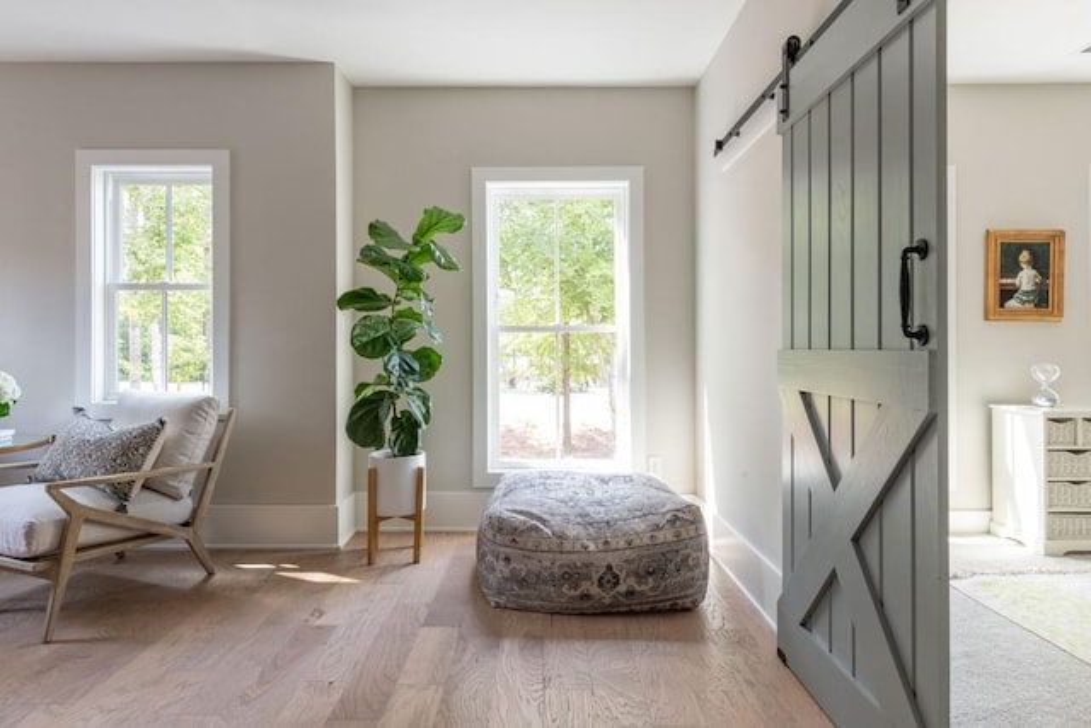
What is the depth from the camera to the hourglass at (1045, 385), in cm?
364.5
